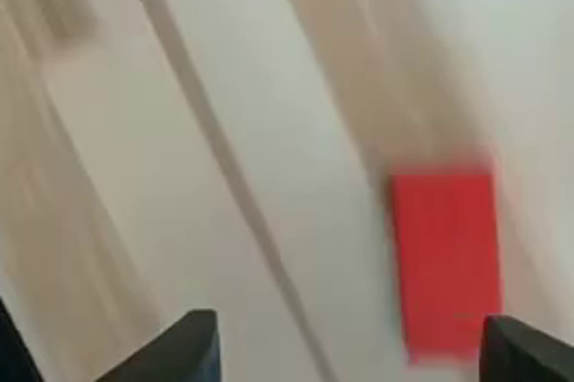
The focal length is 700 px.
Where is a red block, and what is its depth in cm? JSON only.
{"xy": [441, 197], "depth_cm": 21.8}
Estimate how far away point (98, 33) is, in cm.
23.2
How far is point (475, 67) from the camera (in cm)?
21.1
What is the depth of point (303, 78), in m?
0.222
